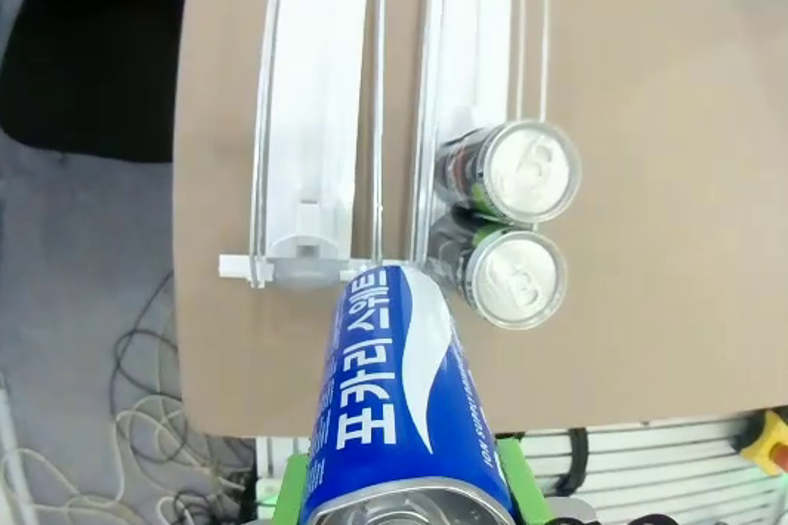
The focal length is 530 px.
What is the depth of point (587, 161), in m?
0.415
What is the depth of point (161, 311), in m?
1.283
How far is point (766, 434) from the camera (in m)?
0.641
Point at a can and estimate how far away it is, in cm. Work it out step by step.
Position in the image: (512, 172)
Edge pixels: (508, 123), (508, 221)
Size in pixels = 221 - 123 = 98 px
Real size ≈ 5.2 cm
Depth = focal length * real size / size in pixels = 530 * 5.2 / 98 = 28.1 cm
